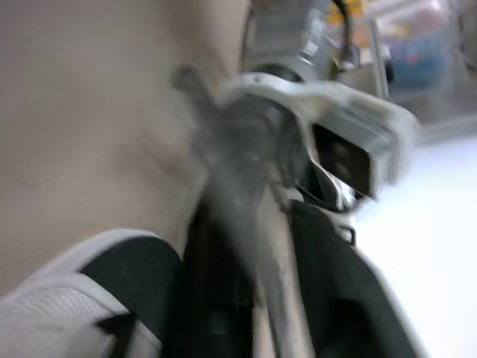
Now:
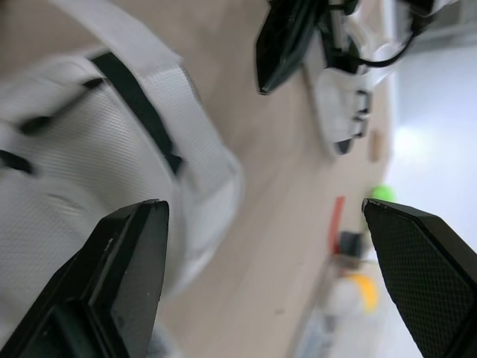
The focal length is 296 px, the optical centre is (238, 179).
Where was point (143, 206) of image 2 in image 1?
on the gripper
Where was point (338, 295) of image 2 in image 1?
out of view
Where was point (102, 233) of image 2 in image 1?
on the gripper
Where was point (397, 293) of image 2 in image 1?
on the gripper
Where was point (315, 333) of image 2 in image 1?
out of view
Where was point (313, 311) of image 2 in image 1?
out of view
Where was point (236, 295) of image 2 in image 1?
out of view
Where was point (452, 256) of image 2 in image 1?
on the gripper
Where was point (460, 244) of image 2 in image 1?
on the gripper
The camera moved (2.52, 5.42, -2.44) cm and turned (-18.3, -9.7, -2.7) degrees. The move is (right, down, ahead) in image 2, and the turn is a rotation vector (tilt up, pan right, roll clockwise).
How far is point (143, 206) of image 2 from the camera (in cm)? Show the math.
Same point in image 1: it moves with the camera, so can't triangulate
Depth by eye ~ 8.3 cm
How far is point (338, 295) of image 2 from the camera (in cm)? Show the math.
Same point in image 1: out of view, so can't triangulate
Depth by eye ~ 46.2 cm
